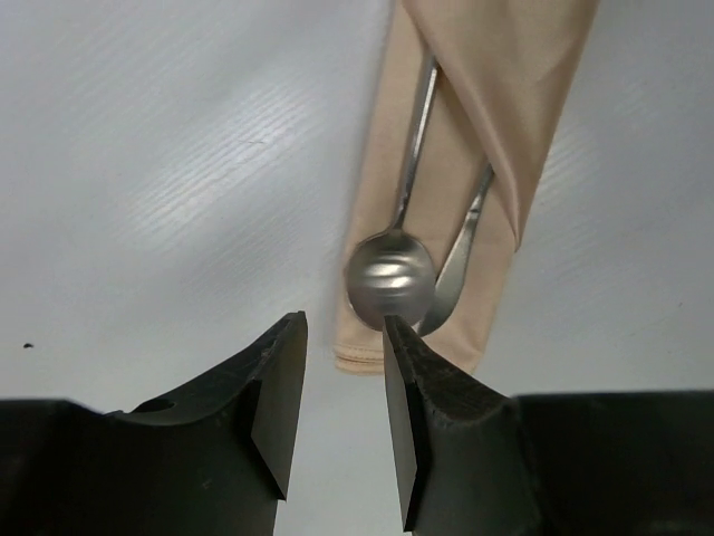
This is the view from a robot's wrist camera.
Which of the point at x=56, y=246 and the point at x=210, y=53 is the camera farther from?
point at x=56, y=246
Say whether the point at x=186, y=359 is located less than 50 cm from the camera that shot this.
Yes
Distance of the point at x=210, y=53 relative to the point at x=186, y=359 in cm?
16.9
